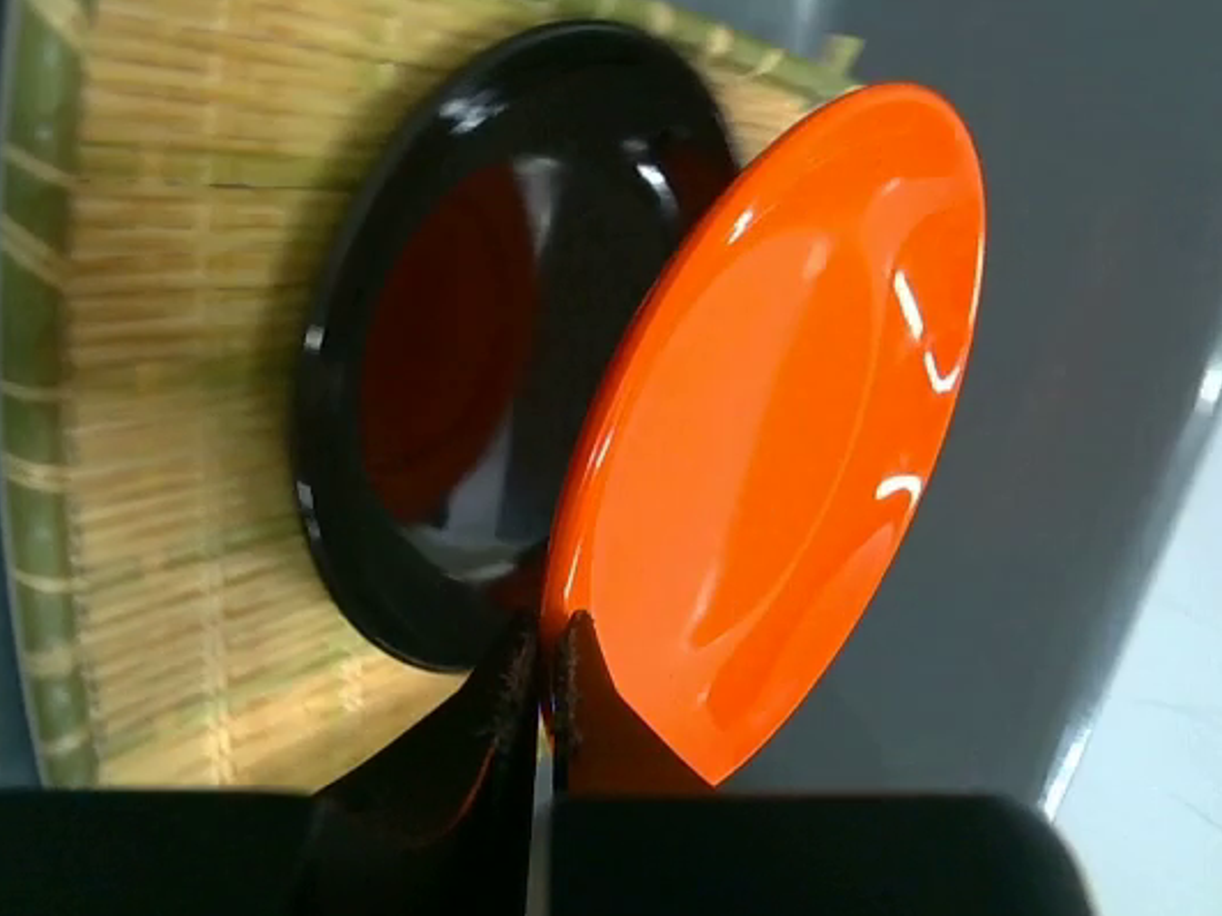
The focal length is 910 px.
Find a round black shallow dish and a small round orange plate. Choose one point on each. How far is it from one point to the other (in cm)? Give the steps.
Round black shallow dish: at (523, 210), depth ≈ 19.7 cm
Small round orange plate: at (767, 422), depth ≈ 19.7 cm
Offset across the image ≈ 7.0 cm
Depth offset = 19.7 - 19.7 = 0.0 cm
Total distance = √(offset across the image² + depth offset²) = √(7.0² + 0.0²) = 7.0 cm
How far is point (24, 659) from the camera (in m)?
0.149
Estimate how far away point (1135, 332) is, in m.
0.242
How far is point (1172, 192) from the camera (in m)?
0.230
